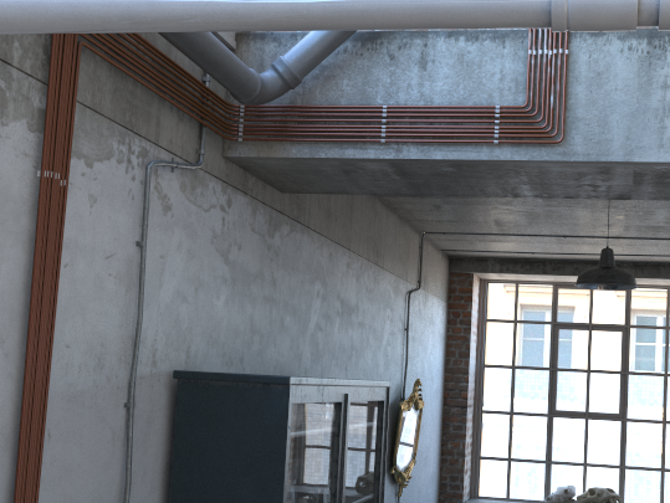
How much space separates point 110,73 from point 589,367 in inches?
418

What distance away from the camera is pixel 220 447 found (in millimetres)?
5084

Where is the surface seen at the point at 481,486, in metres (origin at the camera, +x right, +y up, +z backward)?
(1.91, -3.07, -14.23)

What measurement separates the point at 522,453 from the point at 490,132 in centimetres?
941

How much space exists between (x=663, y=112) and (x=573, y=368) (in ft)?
30.3

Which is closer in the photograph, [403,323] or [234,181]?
[234,181]

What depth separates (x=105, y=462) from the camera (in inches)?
181

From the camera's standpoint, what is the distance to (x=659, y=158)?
528 cm

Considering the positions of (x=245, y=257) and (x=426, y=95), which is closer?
(x=426, y=95)

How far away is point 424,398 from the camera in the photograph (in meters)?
12.3

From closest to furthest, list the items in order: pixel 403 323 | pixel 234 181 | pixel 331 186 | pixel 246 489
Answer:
1. pixel 246 489
2. pixel 234 181
3. pixel 331 186
4. pixel 403 323

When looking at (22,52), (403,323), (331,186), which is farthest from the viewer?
(403,323)

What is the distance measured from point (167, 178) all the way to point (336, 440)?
72.0 inches

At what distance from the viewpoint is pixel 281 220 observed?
22.6ft

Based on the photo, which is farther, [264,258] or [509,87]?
[264,258]

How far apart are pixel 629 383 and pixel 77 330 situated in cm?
1082

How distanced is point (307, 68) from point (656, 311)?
376 inches

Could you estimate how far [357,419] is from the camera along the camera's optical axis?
655 cm

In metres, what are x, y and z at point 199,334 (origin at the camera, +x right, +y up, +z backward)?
(-0.68, -0.42, -5.58)

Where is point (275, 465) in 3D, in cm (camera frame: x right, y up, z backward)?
(-27, -97, -501)

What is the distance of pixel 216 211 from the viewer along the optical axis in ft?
19.0

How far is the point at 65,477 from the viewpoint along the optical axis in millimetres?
4260

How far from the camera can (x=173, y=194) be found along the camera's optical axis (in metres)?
5.22
